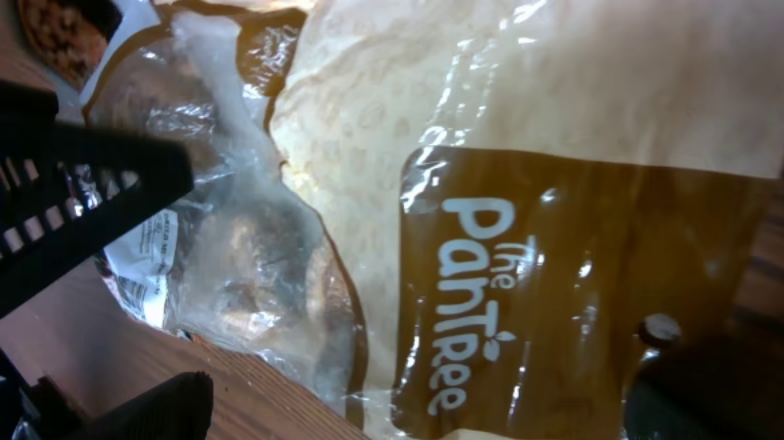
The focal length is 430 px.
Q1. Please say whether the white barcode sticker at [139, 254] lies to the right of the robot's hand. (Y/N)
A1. N.

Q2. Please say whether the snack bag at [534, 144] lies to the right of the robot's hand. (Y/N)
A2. Y.

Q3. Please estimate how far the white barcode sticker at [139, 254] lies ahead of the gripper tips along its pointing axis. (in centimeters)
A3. 6.4 cm.

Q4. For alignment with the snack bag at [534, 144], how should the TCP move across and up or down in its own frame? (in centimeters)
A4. Right: 2.1 cm / up: 5.3 cm.

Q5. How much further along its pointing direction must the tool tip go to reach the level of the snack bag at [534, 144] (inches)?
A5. 0.3 in.

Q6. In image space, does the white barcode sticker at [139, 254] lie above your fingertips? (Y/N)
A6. Y.

